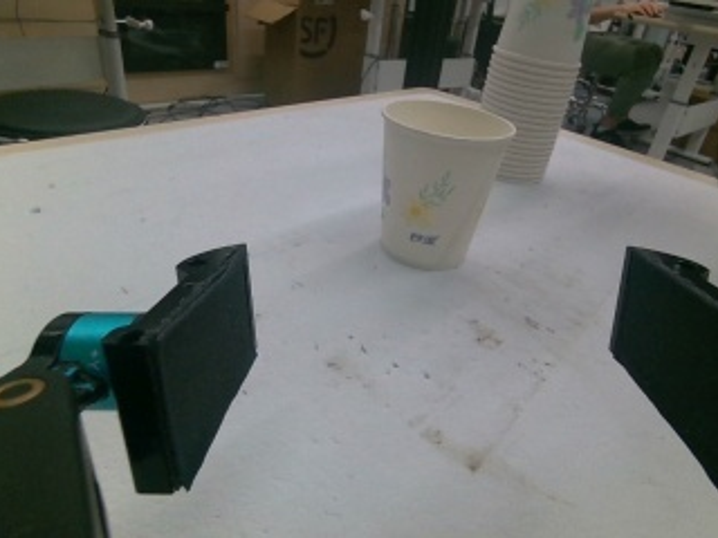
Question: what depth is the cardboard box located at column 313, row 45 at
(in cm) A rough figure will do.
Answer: about 243 cm

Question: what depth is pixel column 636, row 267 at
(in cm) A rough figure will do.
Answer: about 9 cm

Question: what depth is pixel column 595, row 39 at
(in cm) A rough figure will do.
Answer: about 273 cm

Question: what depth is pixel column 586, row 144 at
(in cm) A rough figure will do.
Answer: about 56 cm

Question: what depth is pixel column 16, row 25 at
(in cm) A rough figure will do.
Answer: about 172 cm

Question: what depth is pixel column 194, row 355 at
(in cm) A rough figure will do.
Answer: about 8 cm

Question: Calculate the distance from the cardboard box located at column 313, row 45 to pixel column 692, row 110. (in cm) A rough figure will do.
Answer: about 192 cm

